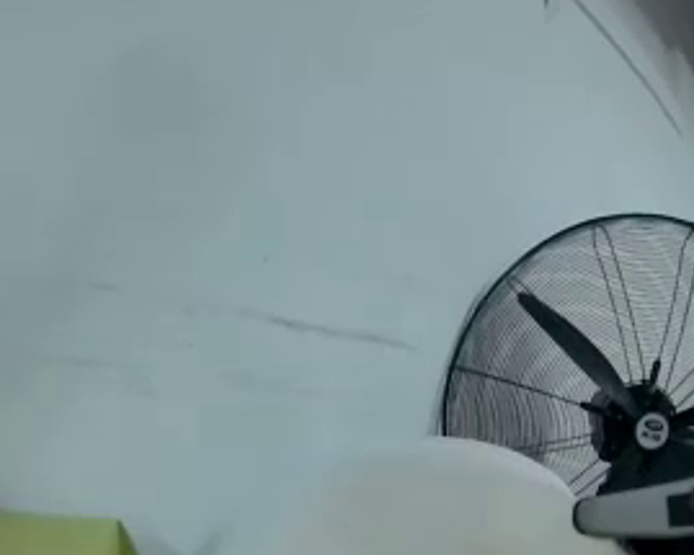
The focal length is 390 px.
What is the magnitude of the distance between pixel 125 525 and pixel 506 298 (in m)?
0.801

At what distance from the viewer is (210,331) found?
0.552 meters

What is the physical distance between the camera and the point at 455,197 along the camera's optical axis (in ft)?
2.565

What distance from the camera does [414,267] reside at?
0.731 metres

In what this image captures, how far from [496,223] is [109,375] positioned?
77.7 cm

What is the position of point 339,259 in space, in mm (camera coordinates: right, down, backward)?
(-12, -30, -659)

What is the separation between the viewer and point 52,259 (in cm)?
45.2

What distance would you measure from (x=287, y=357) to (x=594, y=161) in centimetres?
98.2

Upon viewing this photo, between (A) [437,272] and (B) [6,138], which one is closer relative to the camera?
(B) [6,138]

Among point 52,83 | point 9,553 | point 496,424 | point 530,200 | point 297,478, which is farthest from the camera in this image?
point 530,200

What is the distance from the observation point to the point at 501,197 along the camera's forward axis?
846 mm

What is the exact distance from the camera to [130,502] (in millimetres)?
467

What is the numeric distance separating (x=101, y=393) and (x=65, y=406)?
0.188 feet

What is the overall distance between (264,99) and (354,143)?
0.161 m

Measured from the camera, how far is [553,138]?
94.2 centimetres

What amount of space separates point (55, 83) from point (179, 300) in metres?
0.363

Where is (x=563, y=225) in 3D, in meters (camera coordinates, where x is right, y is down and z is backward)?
(0.526, -0.146, -0.955)

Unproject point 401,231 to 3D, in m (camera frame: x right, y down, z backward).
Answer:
(0.095, -0.083, -0.718)

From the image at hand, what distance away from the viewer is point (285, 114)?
0.621m

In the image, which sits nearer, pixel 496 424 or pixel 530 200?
pixel 496 424

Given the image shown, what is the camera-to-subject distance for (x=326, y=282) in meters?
0.646

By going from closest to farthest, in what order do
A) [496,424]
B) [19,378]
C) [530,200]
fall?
[19,378] < [496,424] < [530,200]
